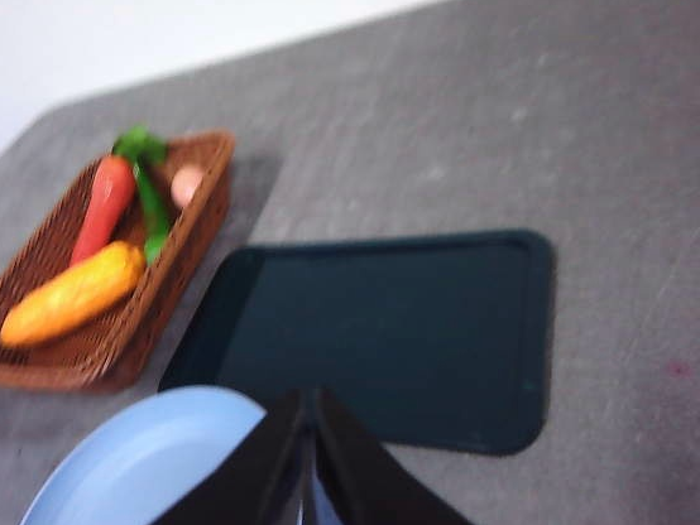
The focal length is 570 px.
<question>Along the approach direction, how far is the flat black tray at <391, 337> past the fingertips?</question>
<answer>Something like 23 cm.</answer>
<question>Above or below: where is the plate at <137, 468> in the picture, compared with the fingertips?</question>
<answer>In the picture, the plate at <137, 468> is below the fingertips.</answer>
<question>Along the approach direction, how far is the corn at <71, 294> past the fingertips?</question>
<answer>Something like 34 cm.</answer>
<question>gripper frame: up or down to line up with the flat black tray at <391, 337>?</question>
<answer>It's down.</answer>
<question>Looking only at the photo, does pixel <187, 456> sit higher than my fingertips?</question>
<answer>Nope.</answer>
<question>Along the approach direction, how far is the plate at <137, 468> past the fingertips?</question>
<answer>Something like 21 cm.</answer>
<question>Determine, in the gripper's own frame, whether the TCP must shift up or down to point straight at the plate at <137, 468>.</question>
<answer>The gripper should go down.</answer>
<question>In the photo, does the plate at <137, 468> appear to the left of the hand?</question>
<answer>Yep.</answer>
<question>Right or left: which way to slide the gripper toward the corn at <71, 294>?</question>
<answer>I'd say left.</answer>
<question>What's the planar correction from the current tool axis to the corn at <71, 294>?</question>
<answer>Shift 20 cm to the left and 12 cm down.</answer>
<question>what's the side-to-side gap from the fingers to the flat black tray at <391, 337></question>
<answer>It's 6 cm to the right.</answer>
